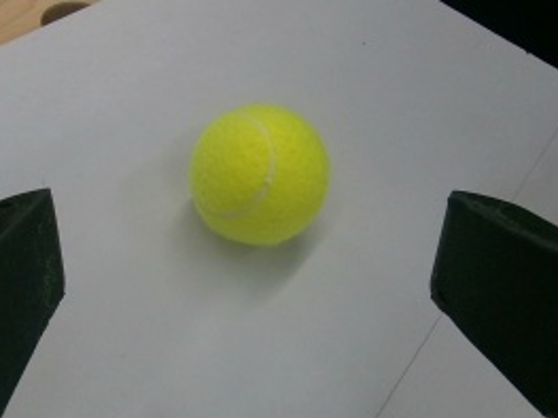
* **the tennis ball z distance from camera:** 192 millimetres
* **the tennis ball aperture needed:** 62 millimetres
